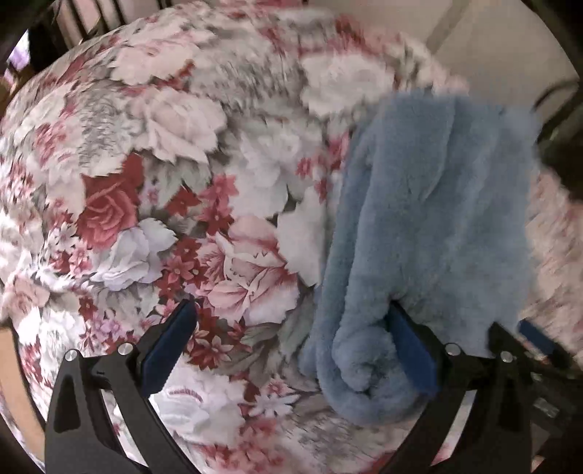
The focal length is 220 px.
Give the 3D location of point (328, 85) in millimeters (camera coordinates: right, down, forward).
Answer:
(36, -131, 155)

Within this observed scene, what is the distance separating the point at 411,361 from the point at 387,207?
0.231 feet

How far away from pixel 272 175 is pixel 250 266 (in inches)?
2.28

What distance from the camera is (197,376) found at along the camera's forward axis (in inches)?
4.38

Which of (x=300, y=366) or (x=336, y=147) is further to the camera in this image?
(x=336, y=147)

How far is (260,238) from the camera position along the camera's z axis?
0.14m

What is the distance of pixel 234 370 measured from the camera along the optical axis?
11.8cm

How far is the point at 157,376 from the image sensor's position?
6.2 centimetres

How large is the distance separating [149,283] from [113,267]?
0.03 metres

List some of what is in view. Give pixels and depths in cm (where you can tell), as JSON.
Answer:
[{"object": "fluffy light-blue garment", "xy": [430, 226]}, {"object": "floral bedspread", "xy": [182, 182], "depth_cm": 13.1}]

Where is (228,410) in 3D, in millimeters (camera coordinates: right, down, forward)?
(-37, 110, 106)

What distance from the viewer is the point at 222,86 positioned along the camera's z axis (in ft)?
0.47

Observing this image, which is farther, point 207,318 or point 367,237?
point 207,318

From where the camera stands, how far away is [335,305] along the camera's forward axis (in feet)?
0.35

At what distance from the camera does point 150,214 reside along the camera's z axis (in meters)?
0.13

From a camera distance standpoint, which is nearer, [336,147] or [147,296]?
[147,296]

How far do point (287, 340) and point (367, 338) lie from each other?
57 millimetres

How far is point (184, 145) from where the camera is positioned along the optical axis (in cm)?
12.8
